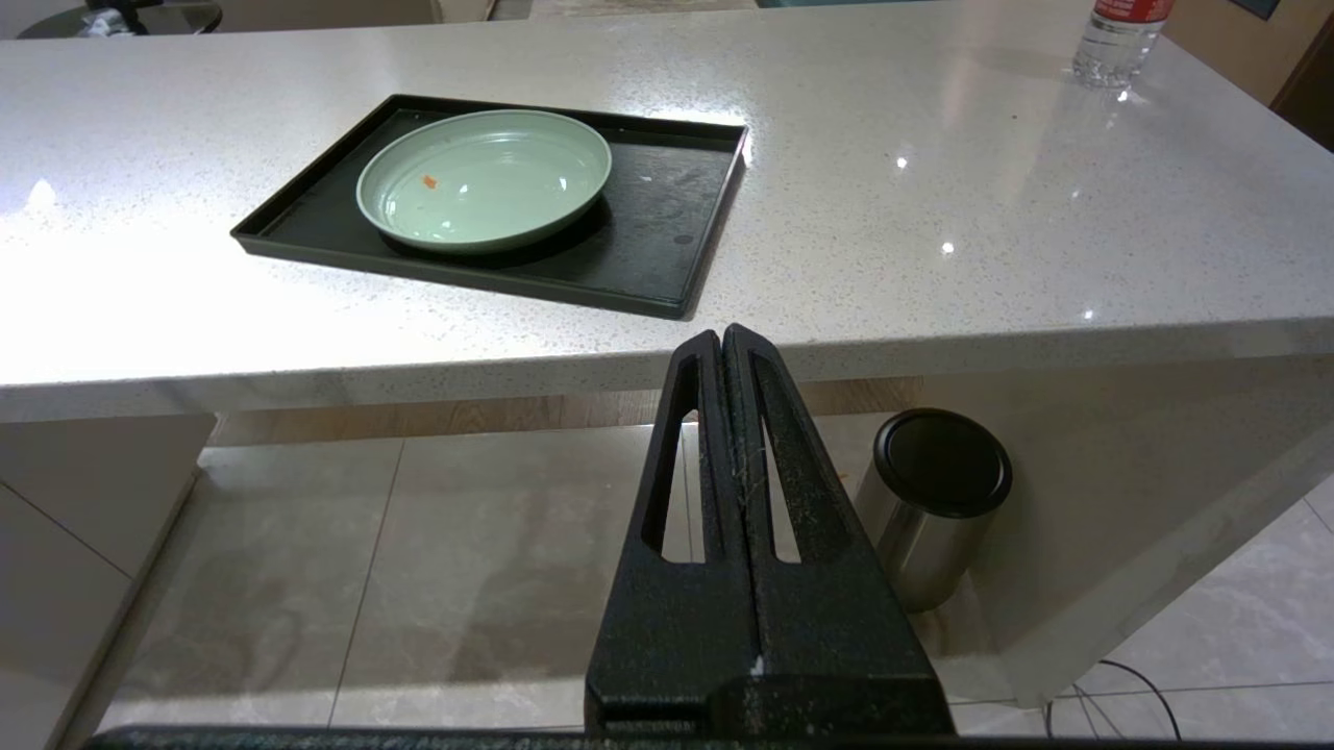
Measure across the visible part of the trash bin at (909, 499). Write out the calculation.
True size ≈ 19.5 cm
Opposite edges: (865, 475), (981, 538)
Size in the image = √((981 - 865)² + (538 - 475)²) = 132 px
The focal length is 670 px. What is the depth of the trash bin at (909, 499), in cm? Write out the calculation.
Depth = focal length × true size / size in the image = 670 × 19.5 / 132 = 99.0 cm
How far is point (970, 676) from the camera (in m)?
1.118
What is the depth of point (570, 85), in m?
0.707
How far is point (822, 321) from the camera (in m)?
0.459
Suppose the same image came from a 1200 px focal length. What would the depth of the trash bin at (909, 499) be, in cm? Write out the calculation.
Depth = focal length × true size / size in the image = 1200 × 19.5 / 132 = 177.3 cm
